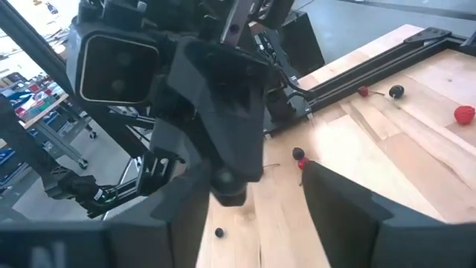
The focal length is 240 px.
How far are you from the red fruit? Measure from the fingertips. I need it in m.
0.406 metres
